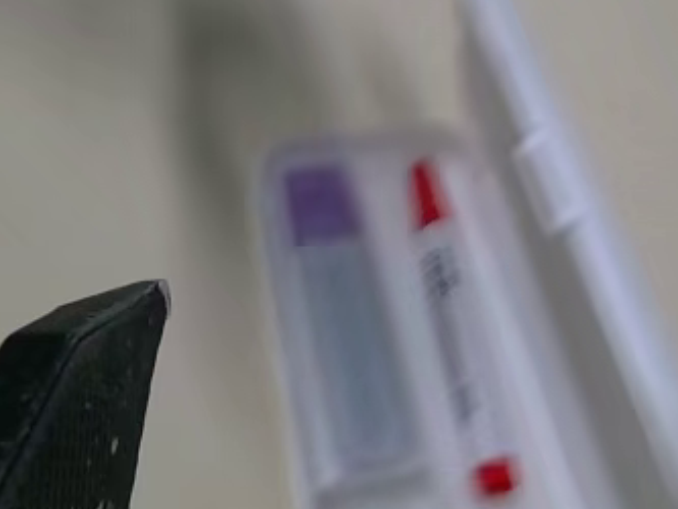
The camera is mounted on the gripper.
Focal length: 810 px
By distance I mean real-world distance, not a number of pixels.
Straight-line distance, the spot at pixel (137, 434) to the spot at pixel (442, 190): 9.2 in.
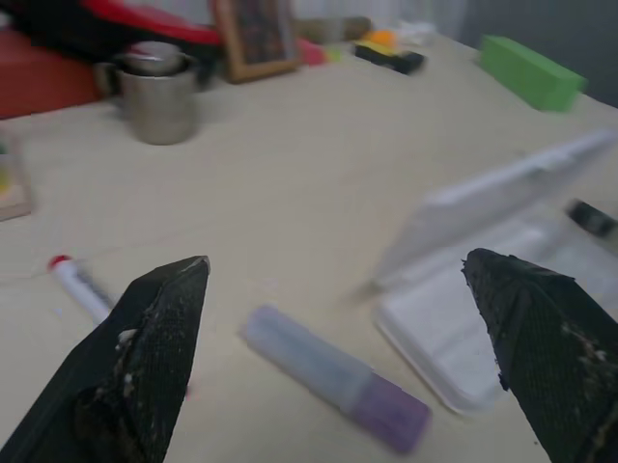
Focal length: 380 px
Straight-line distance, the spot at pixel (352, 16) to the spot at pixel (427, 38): 6.5 in.
